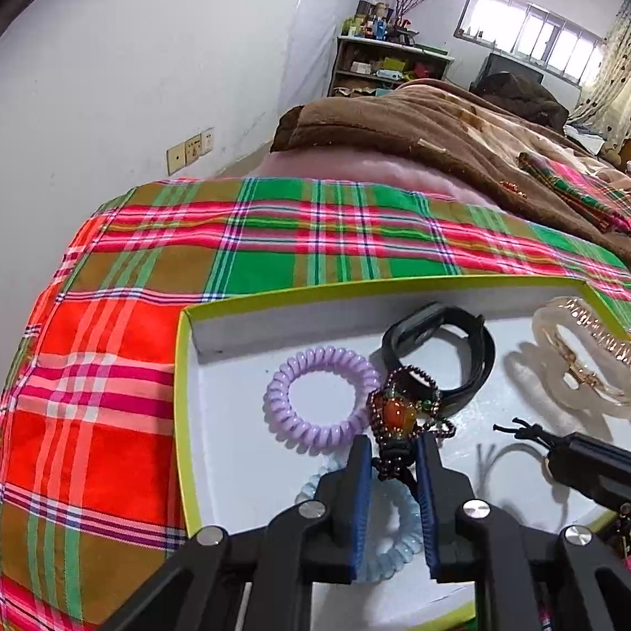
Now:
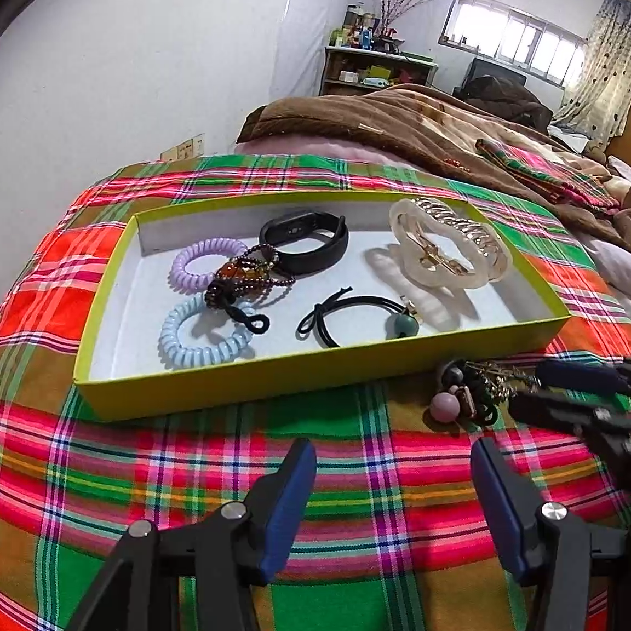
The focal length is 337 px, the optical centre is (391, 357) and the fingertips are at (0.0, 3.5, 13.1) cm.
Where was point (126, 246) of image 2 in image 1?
[185, 363]
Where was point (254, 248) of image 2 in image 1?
[391, 377]
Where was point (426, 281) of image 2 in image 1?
[570, 403]
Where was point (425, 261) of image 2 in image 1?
[567, 377]
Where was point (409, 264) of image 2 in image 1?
[552, 380]
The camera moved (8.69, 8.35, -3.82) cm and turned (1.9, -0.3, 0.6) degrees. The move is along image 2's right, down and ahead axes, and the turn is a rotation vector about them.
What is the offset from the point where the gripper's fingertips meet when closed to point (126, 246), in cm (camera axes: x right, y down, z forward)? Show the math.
In image 1: (185, 363)
Lens distortion: too large to triangulate
Depth ≈ 16.0 cm
Right of the camera ≈ -17.2 cm
Down from the camera ≈ -7.2 cm
From the fingertips = (right, down, depth) - fingertips = (-17.2, -7.2, 16.0) - (0.0, 3.5, 13.1) = (-17.2, -10.7, 2.9) cm
Between the fingers? no
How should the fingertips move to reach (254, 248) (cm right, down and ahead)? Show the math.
In image 1: (391, 377)
Lens distortion: too large to triangulate
Depth ≈ 19.1 cm
Right of the camera ≈ -8.5 cm
Down from the camera ≈ -6.8 cm
From the fingertips = (right, down, depth) - fingertips = (-8.5, -6.8, 19.1) - (0.0, 3.5, 13.1) = (-8.5, -10.3, 6.0) cm
Between the fingers? no
